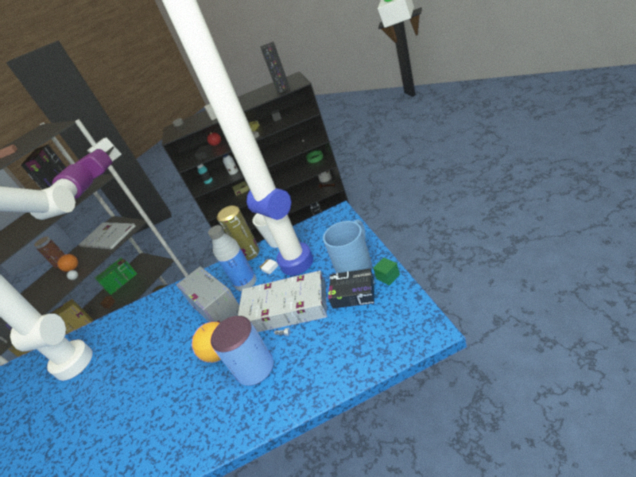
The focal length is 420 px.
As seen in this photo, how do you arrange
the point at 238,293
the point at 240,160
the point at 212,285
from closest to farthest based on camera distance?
the point at 240,160
the point at 212,285
the point at 238,293

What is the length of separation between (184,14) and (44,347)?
2.281 feet

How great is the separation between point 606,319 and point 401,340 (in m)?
1.20

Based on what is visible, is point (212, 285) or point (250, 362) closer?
point (250, 362)

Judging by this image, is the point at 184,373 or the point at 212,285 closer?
the point at 184,373

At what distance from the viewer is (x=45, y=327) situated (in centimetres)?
82.4

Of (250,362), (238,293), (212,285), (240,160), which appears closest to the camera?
(250,362)

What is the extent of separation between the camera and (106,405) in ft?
2.62

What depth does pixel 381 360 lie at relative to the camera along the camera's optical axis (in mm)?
692

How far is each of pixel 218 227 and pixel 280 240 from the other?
5.13 inches

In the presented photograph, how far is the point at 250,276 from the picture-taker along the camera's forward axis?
0.93 meters

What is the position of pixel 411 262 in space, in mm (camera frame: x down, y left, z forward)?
(117, -451, 2008)

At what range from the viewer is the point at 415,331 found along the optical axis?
71.4 cm

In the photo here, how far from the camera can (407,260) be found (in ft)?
6.65

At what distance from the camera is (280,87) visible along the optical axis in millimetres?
2013

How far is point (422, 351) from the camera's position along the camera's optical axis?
0.68m

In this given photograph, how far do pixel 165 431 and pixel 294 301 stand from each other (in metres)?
0.31

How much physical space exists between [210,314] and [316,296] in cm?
22.0

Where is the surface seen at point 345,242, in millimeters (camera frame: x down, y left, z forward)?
(8, -58, 878)

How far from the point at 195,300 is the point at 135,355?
0.18 metres

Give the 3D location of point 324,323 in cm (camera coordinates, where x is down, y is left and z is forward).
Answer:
(16.1, -1.3, 79.0)

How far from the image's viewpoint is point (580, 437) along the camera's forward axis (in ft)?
4.10
